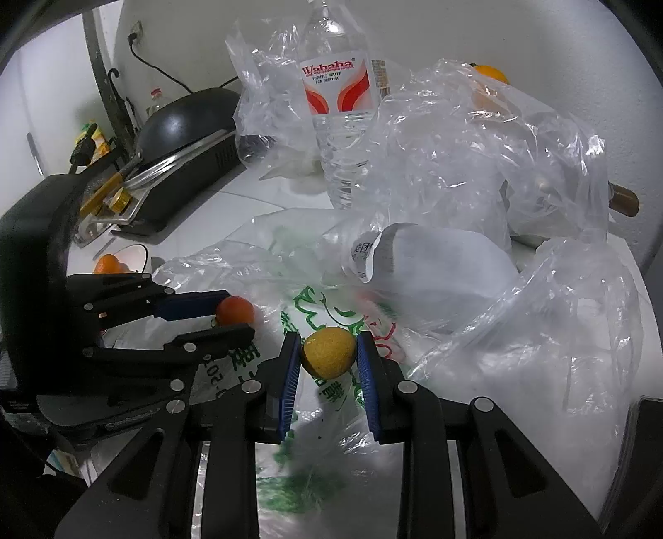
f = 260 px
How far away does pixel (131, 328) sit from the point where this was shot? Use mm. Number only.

190

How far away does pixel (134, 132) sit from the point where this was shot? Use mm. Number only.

742

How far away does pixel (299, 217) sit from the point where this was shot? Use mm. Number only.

156

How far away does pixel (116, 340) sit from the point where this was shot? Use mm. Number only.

179

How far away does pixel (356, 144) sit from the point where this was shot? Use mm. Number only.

176

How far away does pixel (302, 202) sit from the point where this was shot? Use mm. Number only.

296

